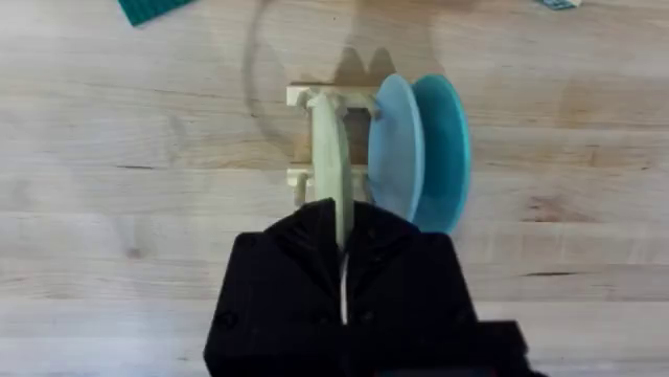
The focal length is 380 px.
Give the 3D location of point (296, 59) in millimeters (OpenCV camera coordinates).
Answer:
(-34, -98, 303)

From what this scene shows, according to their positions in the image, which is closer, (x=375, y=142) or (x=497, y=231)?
(x=375, y=142)

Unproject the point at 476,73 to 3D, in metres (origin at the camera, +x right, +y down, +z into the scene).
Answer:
(0.113, -0.089, 0.315)

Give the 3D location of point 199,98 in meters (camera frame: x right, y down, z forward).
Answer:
(-0.113, -0.067, 0.309)

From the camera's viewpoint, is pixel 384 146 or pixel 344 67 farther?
pixel 344 67

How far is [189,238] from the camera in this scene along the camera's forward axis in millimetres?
350

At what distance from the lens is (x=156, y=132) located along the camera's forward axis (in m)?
0.316

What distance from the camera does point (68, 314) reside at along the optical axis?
0.371 meters

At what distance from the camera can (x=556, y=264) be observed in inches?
15.02

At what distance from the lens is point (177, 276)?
0.363 metres

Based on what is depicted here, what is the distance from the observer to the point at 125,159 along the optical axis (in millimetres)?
323

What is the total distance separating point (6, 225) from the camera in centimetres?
33.7

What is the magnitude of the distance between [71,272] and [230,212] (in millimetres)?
163

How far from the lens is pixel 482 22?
30.1 cm

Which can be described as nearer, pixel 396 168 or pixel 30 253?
pixel 396 168

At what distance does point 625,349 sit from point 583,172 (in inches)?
9.06

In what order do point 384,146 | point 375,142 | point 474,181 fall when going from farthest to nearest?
point 474,181 > point 375,142 > point 384,146

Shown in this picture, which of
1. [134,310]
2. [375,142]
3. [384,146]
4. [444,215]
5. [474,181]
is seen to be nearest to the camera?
[444,215]

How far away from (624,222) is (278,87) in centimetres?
35.1

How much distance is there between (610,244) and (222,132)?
1.264ft

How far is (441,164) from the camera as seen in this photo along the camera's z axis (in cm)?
23.2

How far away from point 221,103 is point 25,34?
14.9 centimetres

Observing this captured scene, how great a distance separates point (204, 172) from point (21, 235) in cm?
17.7
